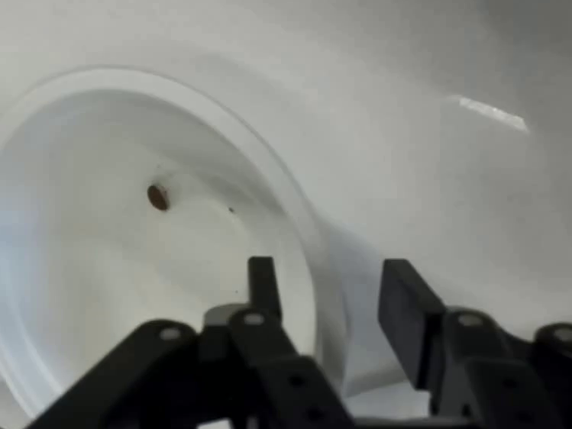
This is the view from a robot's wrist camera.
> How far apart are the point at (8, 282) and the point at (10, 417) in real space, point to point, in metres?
Looks like 0.118 m.
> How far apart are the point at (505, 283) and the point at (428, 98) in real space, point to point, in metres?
Looks like 0.065 m.
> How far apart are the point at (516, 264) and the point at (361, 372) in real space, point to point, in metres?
Looks like 0.067 m.
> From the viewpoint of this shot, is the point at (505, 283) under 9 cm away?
No
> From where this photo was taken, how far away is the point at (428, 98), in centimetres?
Its depth is about 18.8 cm.
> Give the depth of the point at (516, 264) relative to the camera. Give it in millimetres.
188 mm from the camera.
